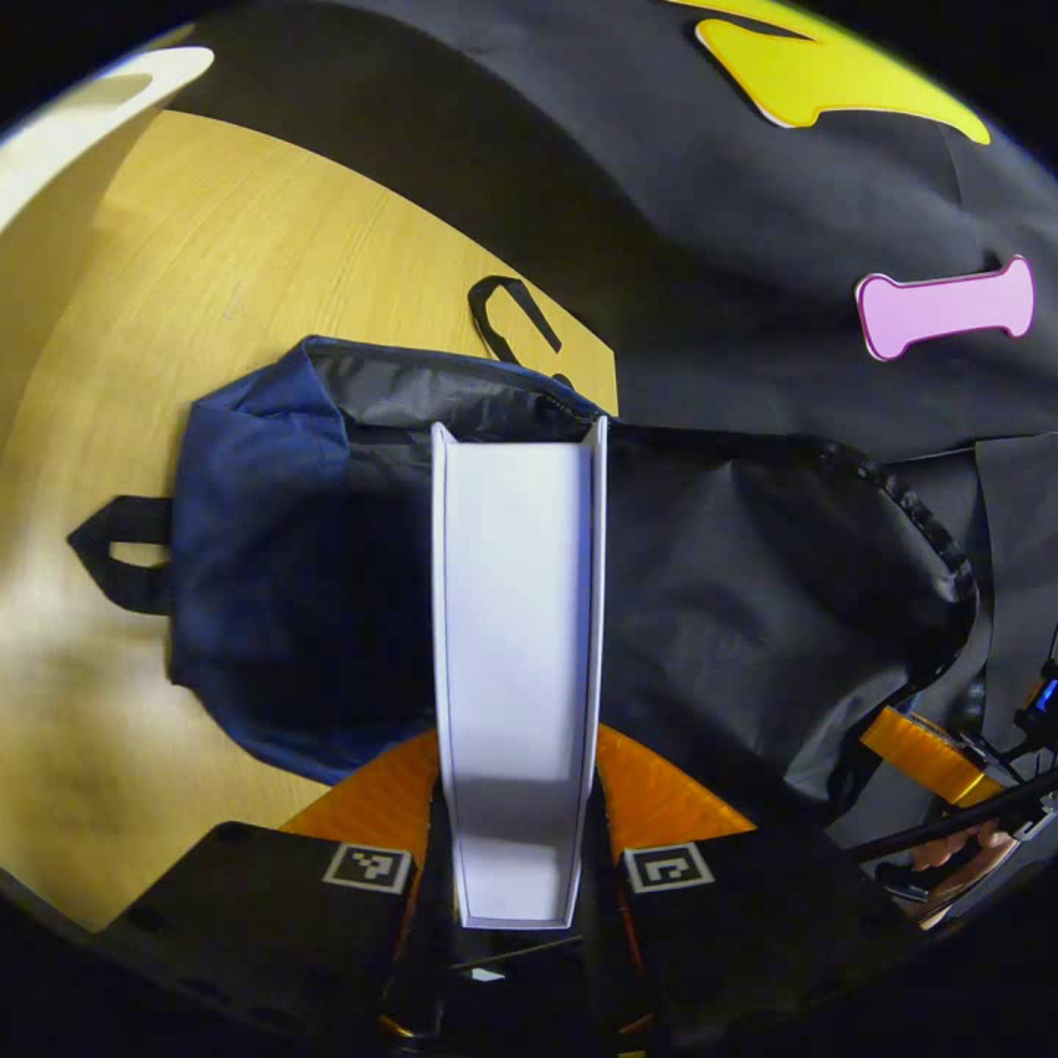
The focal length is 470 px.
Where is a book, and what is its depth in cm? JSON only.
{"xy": [517, 634], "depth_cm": 10.1}
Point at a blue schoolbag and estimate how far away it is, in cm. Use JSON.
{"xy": [281, 573], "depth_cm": 23.7}
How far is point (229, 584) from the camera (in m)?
0.21
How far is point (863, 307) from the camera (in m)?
0.34
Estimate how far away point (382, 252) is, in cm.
31.4
